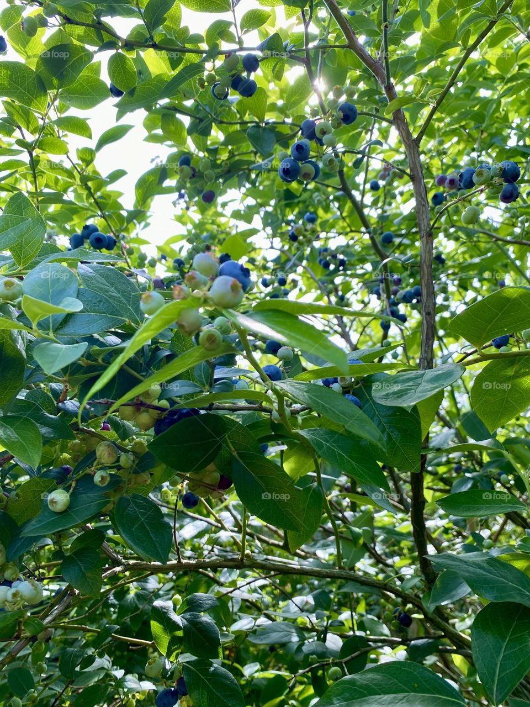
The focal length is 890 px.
Q: Who is nearer to the camera, the green leaf at (292,334) or the cluster of blueberries at (481,179)?
A: The green leaf.
Q: how long the cluster of blueberries at (481,179) is?
A: Around 6.5 centimeters.
Q: I'd like the real length of the green leaf at (292,334), please.
A: Around 5.1 centimeters.
